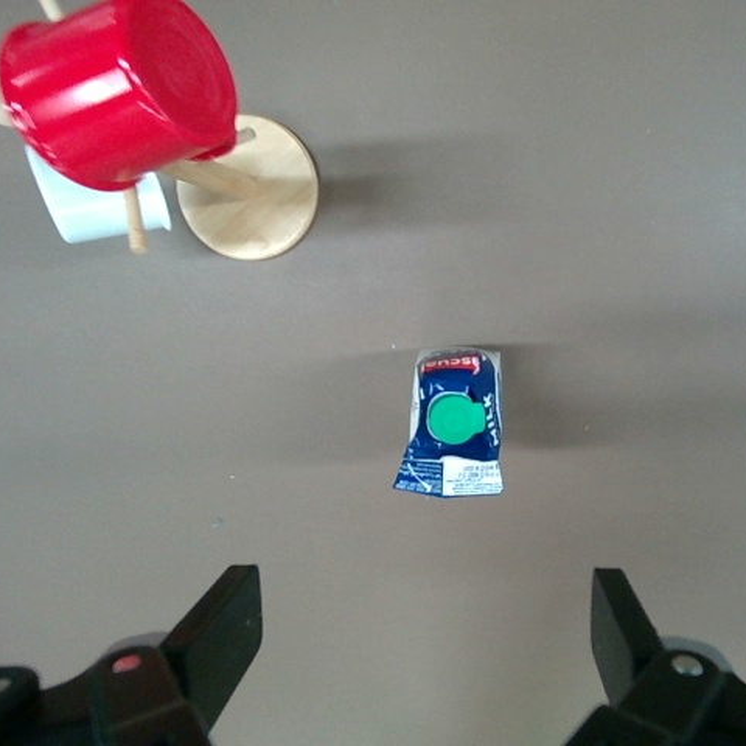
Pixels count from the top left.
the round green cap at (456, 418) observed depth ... 0.38 metres
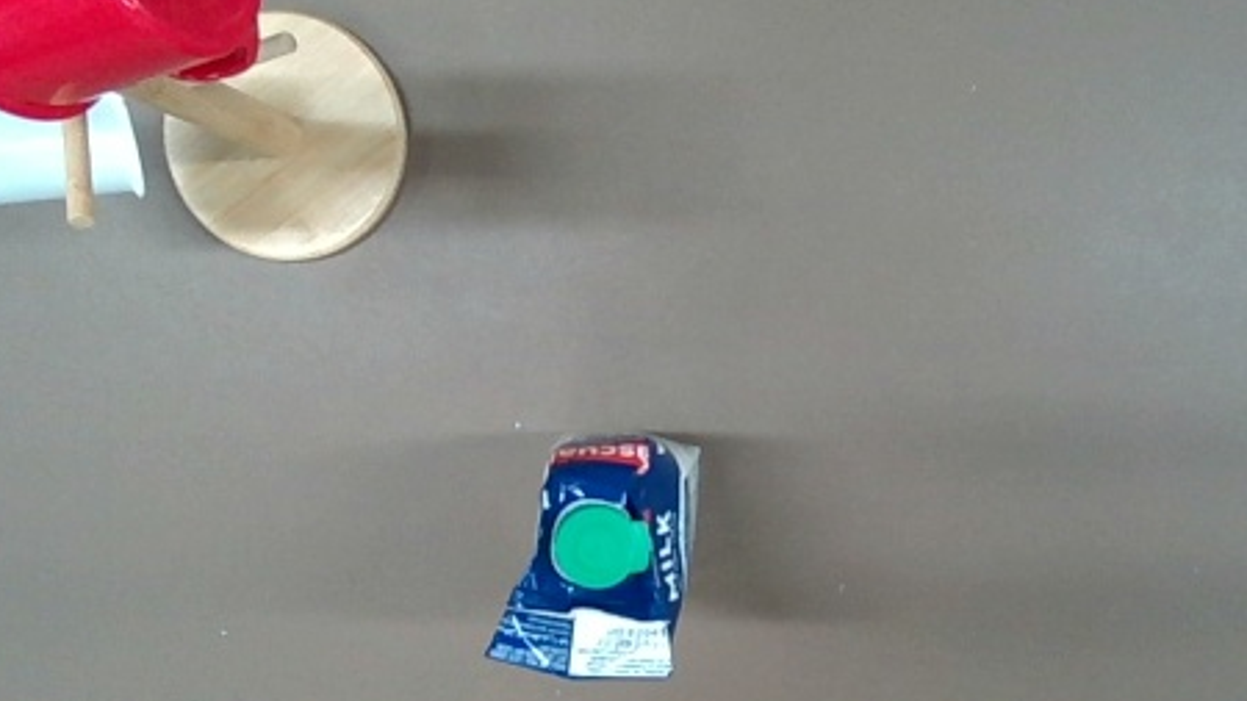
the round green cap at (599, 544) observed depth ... 0.40 metres
